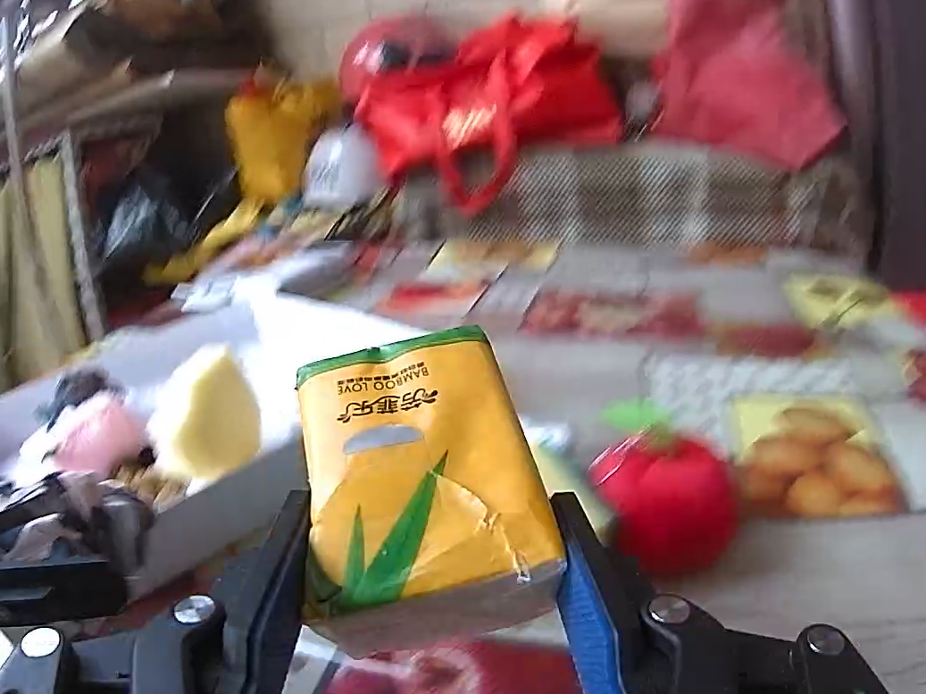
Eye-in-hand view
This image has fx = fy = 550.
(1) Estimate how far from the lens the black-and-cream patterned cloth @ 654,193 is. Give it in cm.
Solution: 71.9 centimeters
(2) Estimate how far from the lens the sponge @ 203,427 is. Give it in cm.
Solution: 23.5 centimeters
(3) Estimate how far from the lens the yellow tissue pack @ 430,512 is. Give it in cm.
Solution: 10.4 centimeters
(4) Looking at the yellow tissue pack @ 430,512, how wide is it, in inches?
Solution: 1.9 inches
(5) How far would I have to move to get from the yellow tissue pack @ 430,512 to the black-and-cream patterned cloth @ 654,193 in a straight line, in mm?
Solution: 743 millimeters
